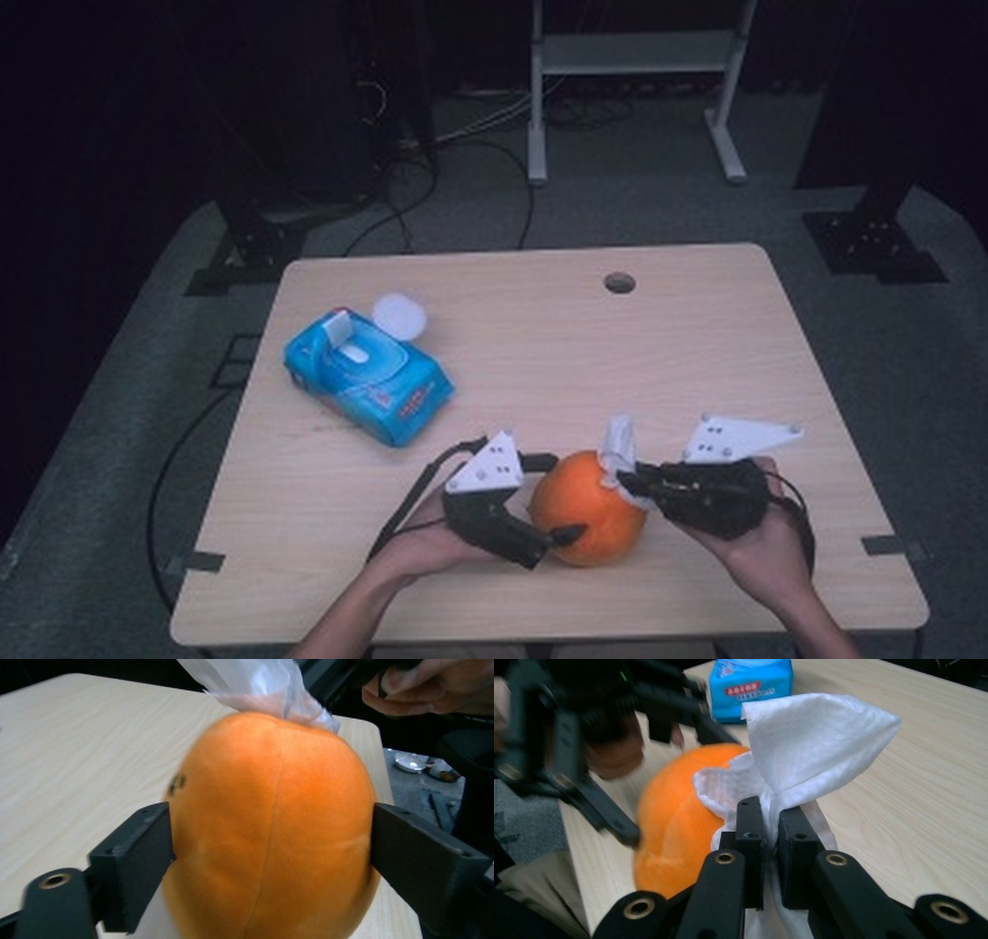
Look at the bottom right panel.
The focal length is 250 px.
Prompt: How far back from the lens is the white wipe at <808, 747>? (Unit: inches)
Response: 3.5 inches

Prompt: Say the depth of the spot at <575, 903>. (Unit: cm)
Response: 30.7 centimetres

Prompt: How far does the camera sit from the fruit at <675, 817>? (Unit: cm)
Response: 10.5 centimetres

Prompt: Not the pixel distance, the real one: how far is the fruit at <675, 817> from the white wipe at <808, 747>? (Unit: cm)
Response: 5.9 centimetres

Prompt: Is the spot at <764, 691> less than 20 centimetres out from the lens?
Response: No

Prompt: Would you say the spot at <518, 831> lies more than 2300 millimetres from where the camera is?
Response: No

